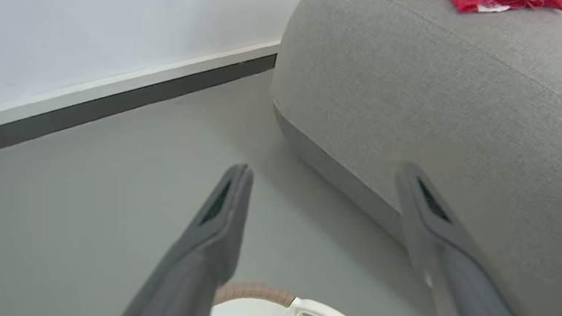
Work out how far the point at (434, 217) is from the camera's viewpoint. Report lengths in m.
0.079
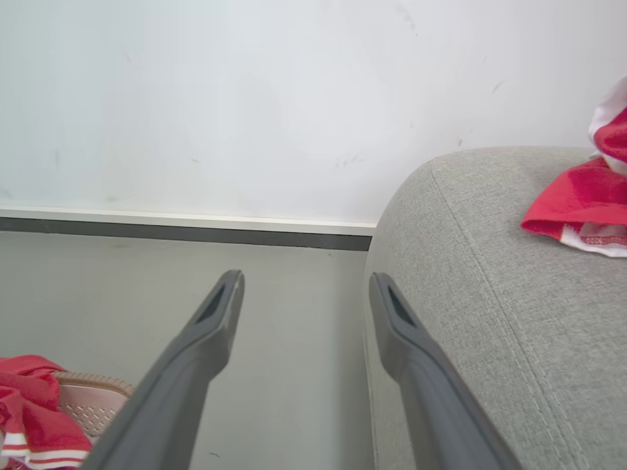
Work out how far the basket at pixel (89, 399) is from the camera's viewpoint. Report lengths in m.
0.305
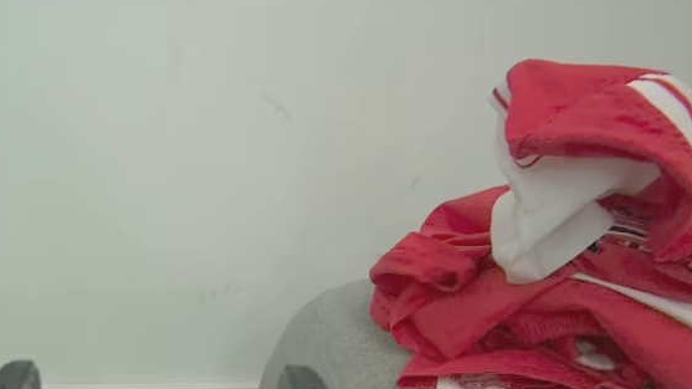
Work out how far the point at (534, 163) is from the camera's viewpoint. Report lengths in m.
0.325
